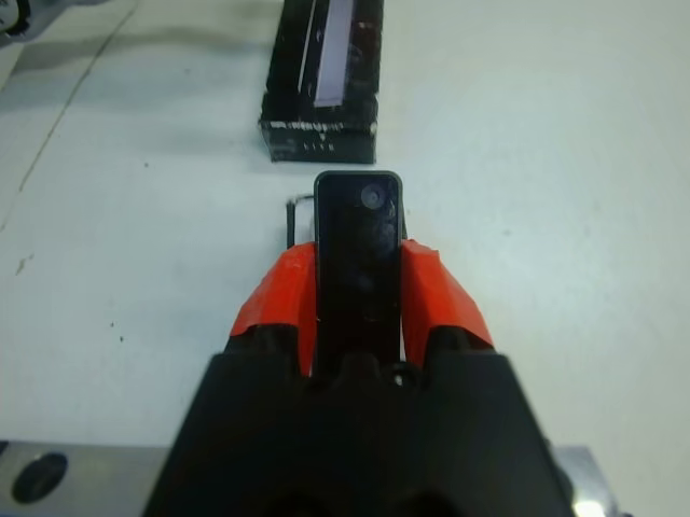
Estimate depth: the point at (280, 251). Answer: Looks like 15.0 centimeters.
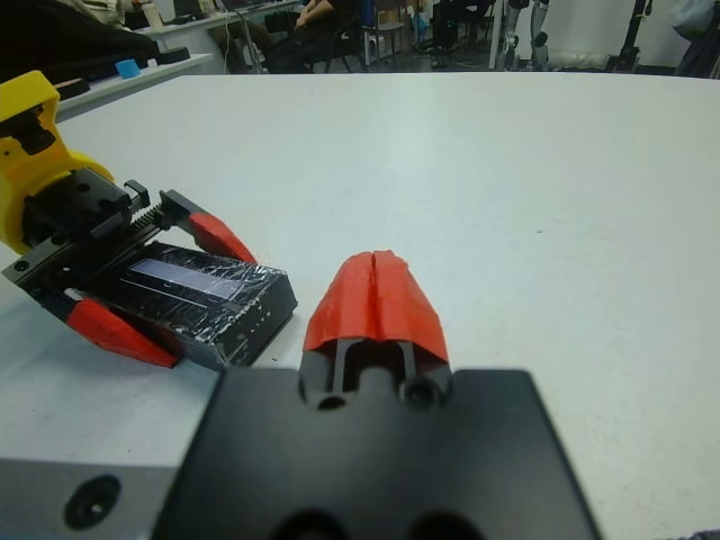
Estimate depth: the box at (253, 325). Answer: Looks like 16.4 centimeters.
